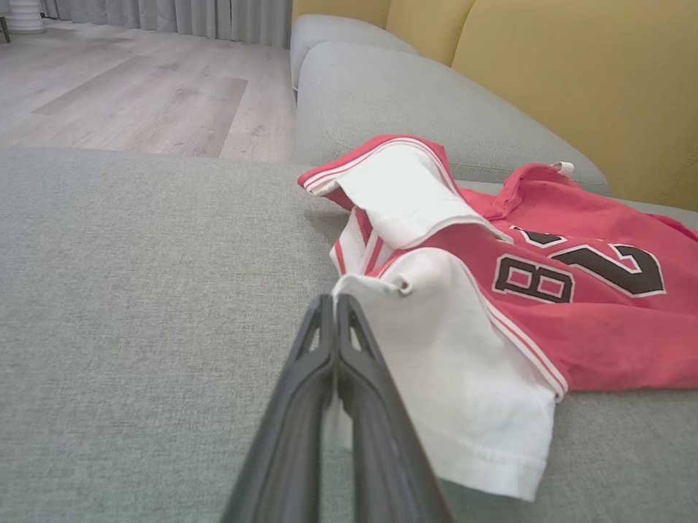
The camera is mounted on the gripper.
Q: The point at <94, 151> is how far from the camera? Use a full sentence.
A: The distance between the camera and the point at <94, 151> comes out to 346 millimetres.
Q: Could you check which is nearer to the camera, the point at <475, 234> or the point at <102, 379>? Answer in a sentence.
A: Out of the point at <475, 234> and the point at <102, 379>, closest to the camera is the point at <102, 379>.
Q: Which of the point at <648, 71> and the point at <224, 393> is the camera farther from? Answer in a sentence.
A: Ranking the point at <648, 71> and the point at <224, 393> by depth, the farther comes out as the point at <648, 71>.
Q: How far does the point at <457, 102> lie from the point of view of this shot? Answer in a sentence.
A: Measured from the camera, the point at <457, 102> is 758 millimetres away.
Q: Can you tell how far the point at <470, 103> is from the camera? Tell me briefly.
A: The point at <470, 103> is at a depth of 776 millimetres.
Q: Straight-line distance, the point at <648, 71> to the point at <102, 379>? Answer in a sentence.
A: As the crow flies, the point at <648, 71> to the point at <102, 379> is 950 millimetres.
